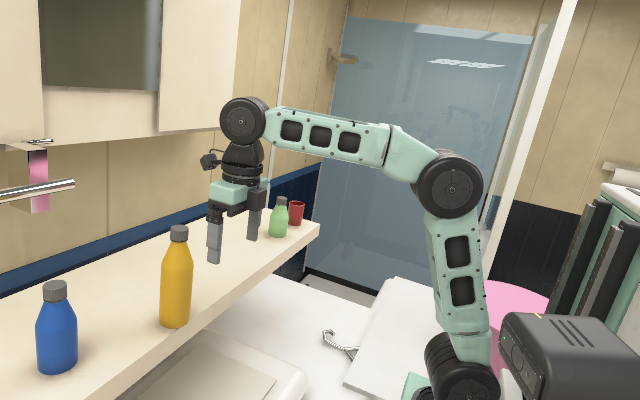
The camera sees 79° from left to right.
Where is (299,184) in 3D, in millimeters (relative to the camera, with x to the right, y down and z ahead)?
(-162, -123, 3061)

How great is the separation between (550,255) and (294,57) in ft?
7.68

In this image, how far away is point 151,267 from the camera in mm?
1037

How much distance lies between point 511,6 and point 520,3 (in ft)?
0.18

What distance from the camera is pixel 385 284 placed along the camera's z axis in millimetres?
2039

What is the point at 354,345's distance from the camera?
1.51 metres

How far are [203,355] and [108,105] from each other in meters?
0.79

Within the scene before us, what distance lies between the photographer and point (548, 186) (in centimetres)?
280.0

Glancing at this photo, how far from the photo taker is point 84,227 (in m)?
1.34

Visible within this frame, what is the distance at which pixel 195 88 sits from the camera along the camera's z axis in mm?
1384

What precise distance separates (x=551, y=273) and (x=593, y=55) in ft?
5.08

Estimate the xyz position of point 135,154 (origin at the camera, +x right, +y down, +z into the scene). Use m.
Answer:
(-0.698, -0.172, 1.465)

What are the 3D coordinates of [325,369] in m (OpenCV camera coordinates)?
(0.019, 0.595, 1.359)

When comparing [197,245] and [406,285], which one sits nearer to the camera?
[197,245]

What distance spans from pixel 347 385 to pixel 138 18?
1.30 meters

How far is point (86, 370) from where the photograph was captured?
679 mm

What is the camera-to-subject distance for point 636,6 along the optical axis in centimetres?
240.5

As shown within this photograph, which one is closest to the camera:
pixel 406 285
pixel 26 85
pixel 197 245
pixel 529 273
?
pixel 26 85

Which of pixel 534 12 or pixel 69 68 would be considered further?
pixel 534 12

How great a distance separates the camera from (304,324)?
1.59 metres

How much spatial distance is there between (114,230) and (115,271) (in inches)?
21.36

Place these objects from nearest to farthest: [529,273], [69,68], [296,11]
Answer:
1. [69,68]
2. [296,11]
3. [529,273]

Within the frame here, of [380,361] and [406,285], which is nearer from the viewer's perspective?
[380,361]
